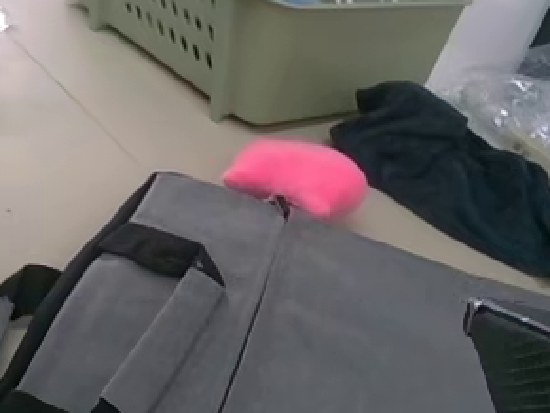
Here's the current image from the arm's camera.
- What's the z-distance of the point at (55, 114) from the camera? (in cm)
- Looks like 57.6 cm.
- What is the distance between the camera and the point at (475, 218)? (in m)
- It's about 0.601 m away.
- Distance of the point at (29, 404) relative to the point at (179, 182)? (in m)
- Somewhere around 0.216 m.
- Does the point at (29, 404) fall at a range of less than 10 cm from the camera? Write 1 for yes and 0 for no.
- 0
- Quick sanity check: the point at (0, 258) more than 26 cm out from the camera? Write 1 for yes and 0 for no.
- 1
